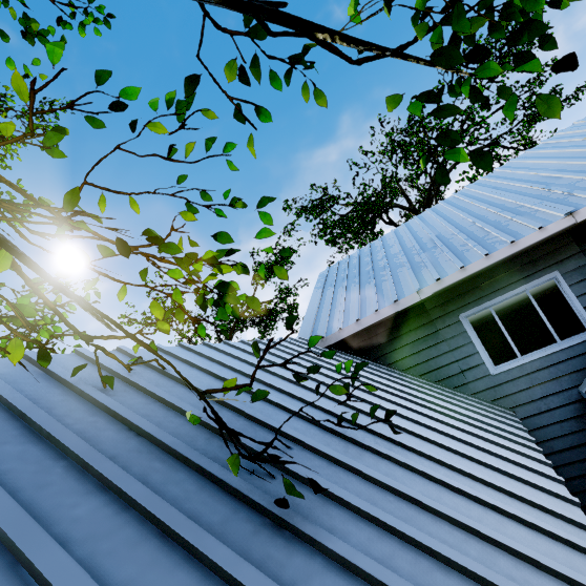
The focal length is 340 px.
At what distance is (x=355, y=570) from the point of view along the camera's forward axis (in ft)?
5.31

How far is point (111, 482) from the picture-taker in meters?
1.75

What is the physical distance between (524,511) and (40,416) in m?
3.75

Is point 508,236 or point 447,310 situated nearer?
point 508,236

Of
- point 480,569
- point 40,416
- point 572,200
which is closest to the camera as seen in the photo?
point 480,569

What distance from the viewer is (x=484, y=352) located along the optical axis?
23.0ft

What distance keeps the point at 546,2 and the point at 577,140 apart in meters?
9.04

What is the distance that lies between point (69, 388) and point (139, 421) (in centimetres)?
77

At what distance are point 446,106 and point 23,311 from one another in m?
3.00

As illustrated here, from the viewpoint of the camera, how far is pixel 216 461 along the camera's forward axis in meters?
2.26

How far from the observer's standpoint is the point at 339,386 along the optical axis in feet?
9.96

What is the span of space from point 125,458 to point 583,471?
800 centimetres

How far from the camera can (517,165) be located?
10676mm

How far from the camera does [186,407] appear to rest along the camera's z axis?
2.82m

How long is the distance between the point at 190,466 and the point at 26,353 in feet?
6.71

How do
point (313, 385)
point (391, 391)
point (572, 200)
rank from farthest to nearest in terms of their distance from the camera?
point (572, 200) → point (391, 391) → point (313, 385)

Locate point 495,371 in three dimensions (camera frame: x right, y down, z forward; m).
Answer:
(4.22, 1.65, 6.88)

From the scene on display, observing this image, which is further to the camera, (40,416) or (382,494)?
(382,494)

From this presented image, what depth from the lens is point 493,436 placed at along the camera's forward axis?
4.62 meters

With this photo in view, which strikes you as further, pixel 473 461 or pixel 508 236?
pixel 508 236

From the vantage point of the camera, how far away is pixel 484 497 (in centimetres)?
267

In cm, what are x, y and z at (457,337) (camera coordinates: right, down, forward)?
(360, 100, 726)

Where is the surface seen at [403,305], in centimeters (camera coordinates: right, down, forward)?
(241, 29, 724)
